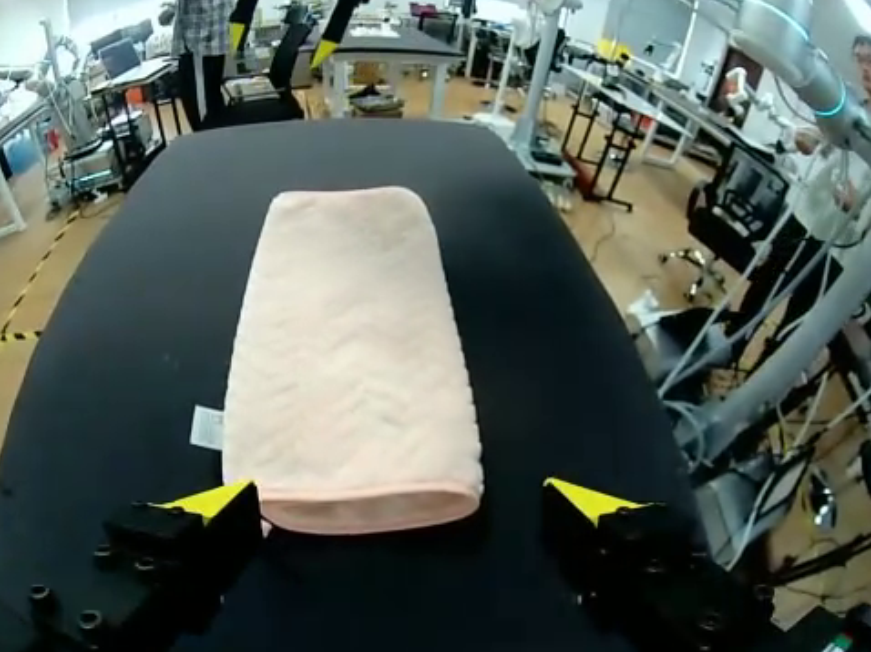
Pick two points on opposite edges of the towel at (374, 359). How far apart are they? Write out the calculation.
Real span ≈ 17.4 cm
Edge pixels: (231, 366), (462, 356)
Span in pixels = sqrt((462 - 231)^2 + (366 - 356)^2) = 231 px
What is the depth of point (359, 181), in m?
0.513
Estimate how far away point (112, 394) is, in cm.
27.8
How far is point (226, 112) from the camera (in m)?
1.608
